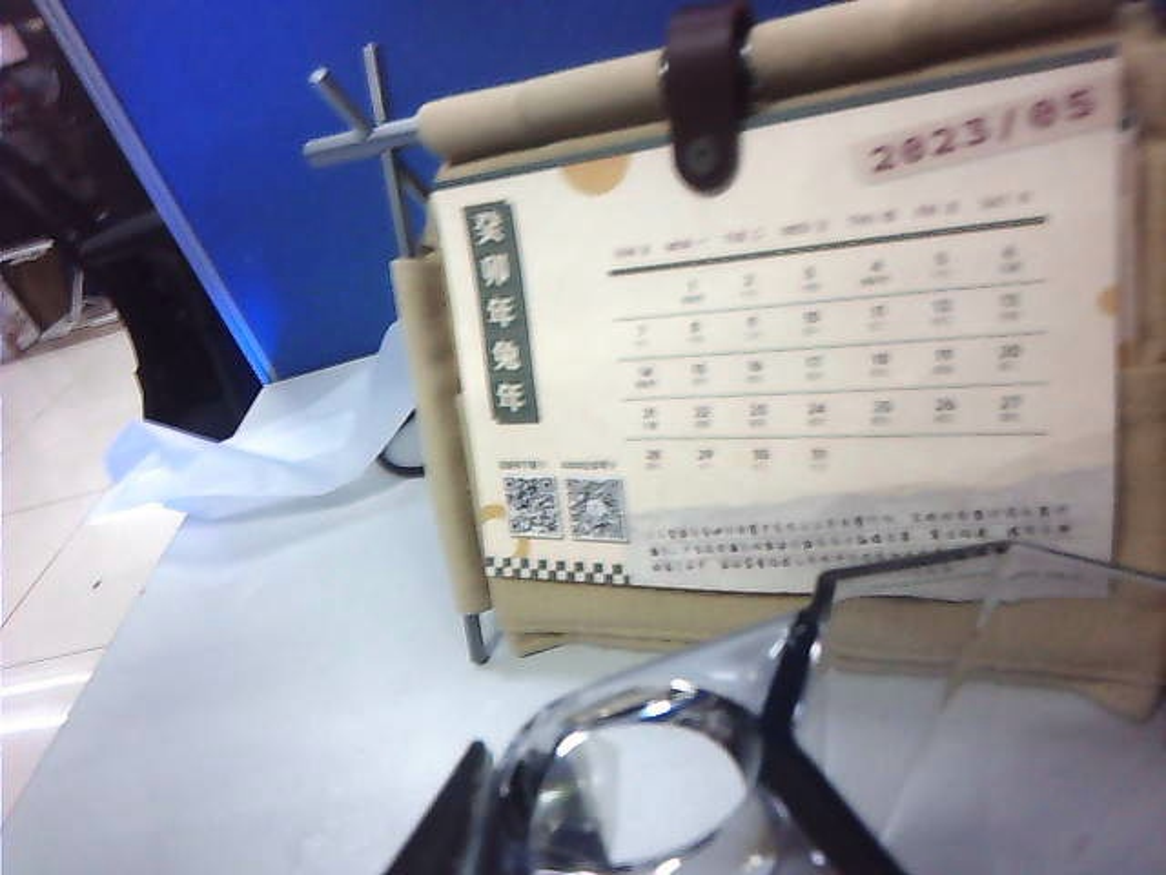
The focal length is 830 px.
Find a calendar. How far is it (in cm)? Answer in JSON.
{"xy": [840, 360], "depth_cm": 18.9}
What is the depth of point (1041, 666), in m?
0.191
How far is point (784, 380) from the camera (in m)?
0.197
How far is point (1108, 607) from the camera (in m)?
0.181
